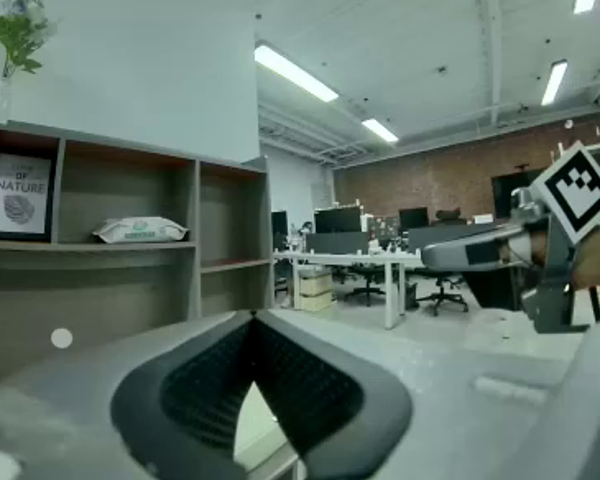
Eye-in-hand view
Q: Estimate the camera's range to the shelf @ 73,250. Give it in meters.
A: 0.34 m
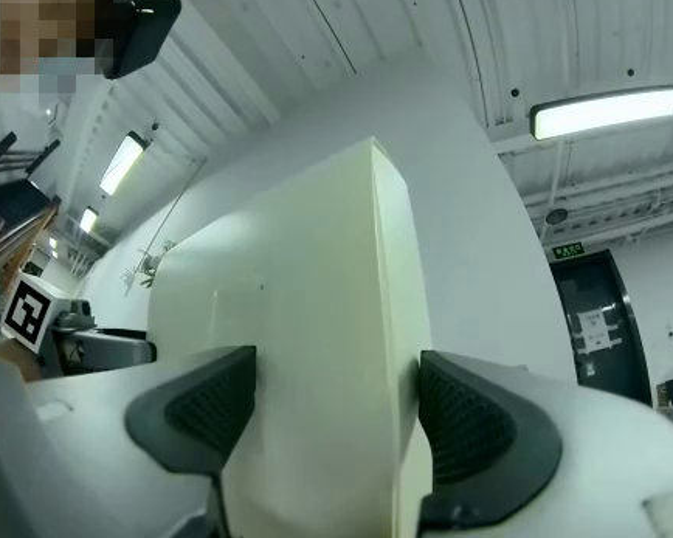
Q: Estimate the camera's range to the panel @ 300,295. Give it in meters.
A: 0.10 m
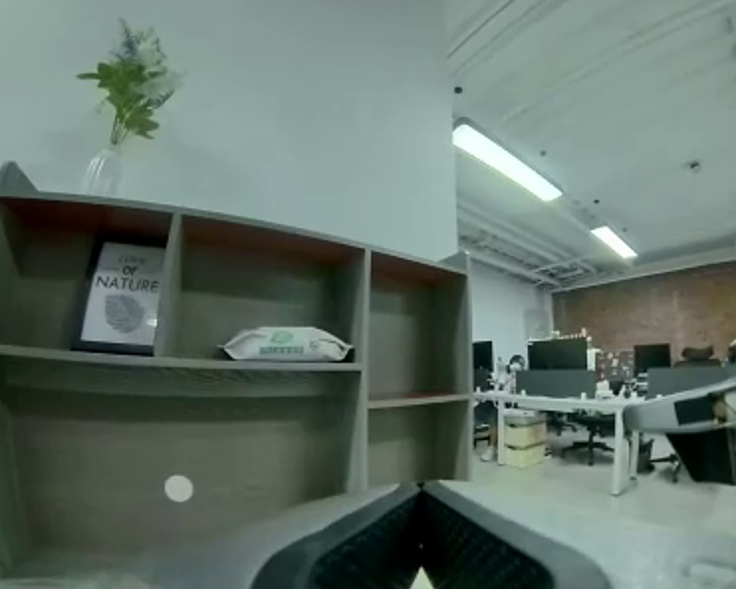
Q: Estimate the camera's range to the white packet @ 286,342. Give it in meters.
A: 0.47 m
